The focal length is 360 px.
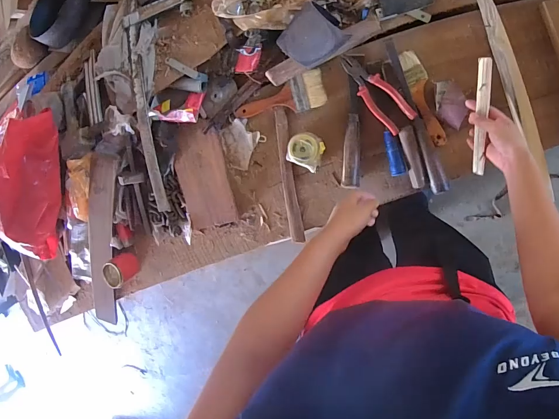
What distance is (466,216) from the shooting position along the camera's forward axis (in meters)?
1.21

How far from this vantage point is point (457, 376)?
196 millimetres

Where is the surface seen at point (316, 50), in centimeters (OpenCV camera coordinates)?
(5.3, -29.2, 61.7)

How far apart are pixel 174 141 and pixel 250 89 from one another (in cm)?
20.2

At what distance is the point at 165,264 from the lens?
920 mm

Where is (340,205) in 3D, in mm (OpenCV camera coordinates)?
(98, -6, 578)

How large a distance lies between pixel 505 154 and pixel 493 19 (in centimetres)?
27.1

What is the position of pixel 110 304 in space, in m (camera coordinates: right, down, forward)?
(-0.538, 0.271, 0.996)

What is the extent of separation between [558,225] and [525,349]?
26.2 centimetres

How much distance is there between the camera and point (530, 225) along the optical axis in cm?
38.5

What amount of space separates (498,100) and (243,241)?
61.6 centimetres

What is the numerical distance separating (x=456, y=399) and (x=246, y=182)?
638mm

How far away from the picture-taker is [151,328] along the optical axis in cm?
193.1

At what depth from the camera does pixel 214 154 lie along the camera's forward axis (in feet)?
2.46

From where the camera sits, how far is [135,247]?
0.93 metres

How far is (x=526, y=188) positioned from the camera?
412mm

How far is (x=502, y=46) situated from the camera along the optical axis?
0.50m
